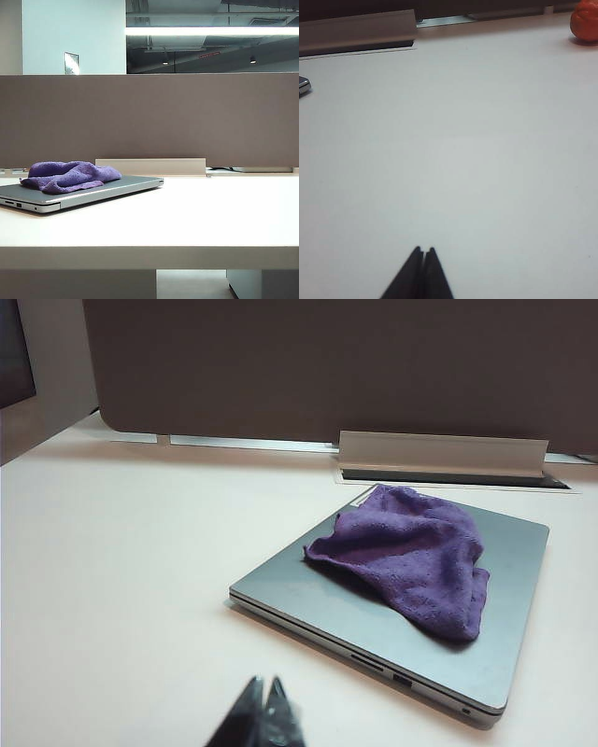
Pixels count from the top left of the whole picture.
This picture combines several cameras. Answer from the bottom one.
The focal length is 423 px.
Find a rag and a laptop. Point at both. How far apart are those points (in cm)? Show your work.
Rag: pixel (411, 556), depth: about 39.2 cm
Laptop: pixel (308, 590), depth: about 37.4 cm
Difference in the image plane: about 9.9 cm
Depth difference = 39.2 - 37.4 = 1.8 cm
Straight-line distance = sqrt(difference in the image plane^2 + depth difference^2) = sqrt(9.9^2 + 1.8^2) = 10.1 cm
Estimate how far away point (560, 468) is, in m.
0.84
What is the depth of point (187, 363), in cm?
72.1
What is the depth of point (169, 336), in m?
0.70
